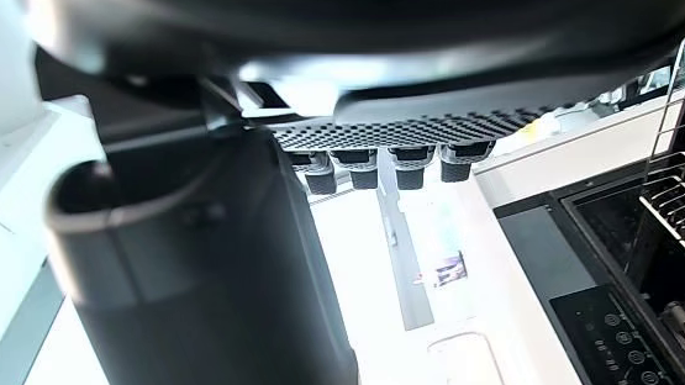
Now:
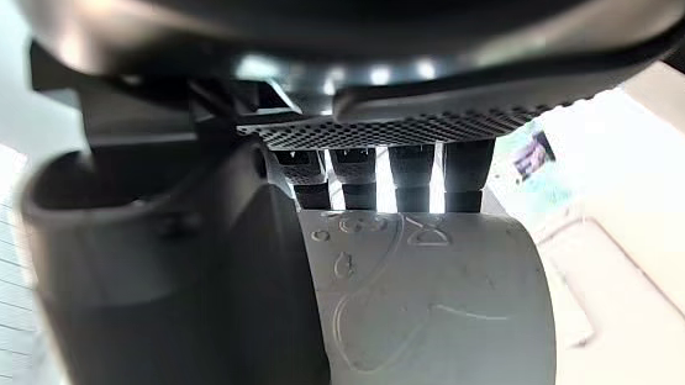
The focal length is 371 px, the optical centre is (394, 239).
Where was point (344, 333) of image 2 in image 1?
out of view
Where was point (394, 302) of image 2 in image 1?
out of view
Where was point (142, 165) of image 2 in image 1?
on the gripper
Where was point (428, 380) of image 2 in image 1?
out of view
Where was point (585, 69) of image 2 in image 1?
on the gripper
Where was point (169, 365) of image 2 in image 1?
on the gripper
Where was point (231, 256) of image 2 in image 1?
on the gripper
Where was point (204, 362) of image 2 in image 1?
on the gripper
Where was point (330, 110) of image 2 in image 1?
on the gripper
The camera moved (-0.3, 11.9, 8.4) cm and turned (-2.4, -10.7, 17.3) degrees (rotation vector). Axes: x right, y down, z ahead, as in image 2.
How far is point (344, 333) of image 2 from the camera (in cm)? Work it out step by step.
Match in image 1: out of view, so can't triangulate
Estimated depth: about 8.3 cm
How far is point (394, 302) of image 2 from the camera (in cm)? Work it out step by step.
Match in image 1: out of view, so can't triangulate
Estimated depth: about 8.7 cm
